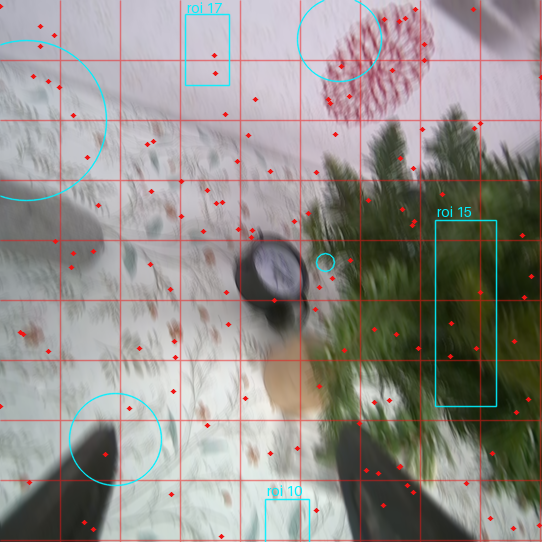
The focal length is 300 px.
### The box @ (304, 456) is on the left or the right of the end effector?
right

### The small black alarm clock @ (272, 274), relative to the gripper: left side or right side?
right

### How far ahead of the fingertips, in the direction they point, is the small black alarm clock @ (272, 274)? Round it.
~25 centimetres

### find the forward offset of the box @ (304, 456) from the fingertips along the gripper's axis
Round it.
~14 centimetres

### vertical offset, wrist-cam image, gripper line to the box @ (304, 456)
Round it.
22 centimetres down

